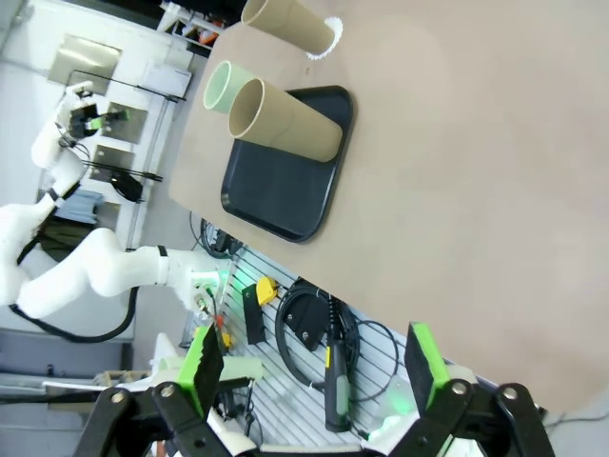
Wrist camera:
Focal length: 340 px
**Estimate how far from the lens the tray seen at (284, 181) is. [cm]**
roughly 59.9 centimetres

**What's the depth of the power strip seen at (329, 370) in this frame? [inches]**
roughly 23.5 inches

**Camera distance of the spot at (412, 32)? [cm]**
roughly 42.9 centimetres

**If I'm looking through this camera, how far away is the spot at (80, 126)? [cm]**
roughly 70.6 centimetres

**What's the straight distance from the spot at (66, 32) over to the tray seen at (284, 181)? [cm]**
roughly 415.1 centimetres

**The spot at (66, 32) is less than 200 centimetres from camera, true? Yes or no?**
no

